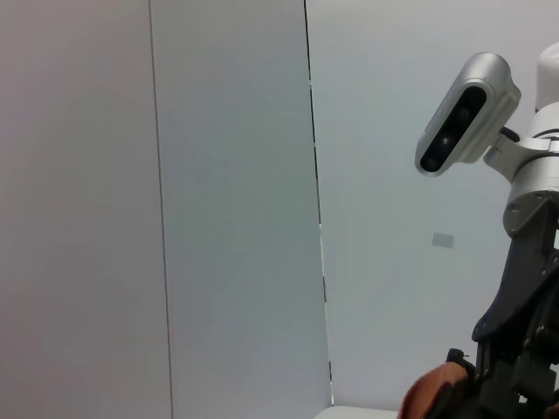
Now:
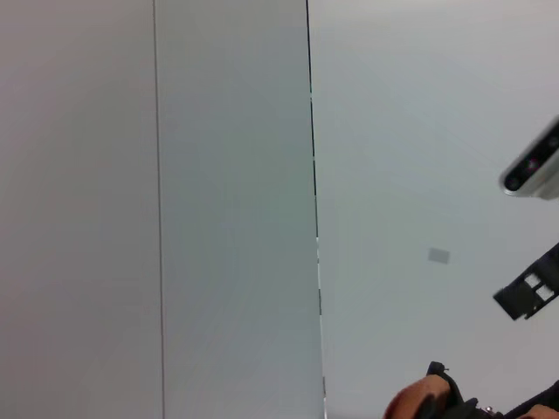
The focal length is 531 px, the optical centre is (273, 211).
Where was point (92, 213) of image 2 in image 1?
[94, 206]
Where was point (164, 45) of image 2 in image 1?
[161, 37]
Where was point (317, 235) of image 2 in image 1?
[319, 226]
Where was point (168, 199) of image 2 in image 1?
[170, 191]
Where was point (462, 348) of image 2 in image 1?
[468, 333]
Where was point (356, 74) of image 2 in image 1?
[355, 62]
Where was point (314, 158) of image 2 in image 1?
[314, 145]
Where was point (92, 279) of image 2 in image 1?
[97, 273]
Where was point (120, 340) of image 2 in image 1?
[127, 332]
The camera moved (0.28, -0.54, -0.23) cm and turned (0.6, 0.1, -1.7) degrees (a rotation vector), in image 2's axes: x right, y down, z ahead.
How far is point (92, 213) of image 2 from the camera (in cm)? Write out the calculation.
Match in image 1: (94, 206)
Lens distortion: small
Without the rotation = (94, 206) rotated by (-0.6, -0.1, 1.7) degrees = (93, 206)
Shift in y = 206 - 213 = -7 px, too small to triangulate
Depth by eye: about 48.2 cm
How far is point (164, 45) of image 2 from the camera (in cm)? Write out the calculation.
Match in image 1: (161, 37)
Lens distortion: small
Without the rotation = (161, 37) rotated by (-0.6, -0.1, 1.7) degrees = (166, 40)
Shift in y = 40 - 45 = -5 px, too small to triangulate
Depth by eye: about 59.0 cm
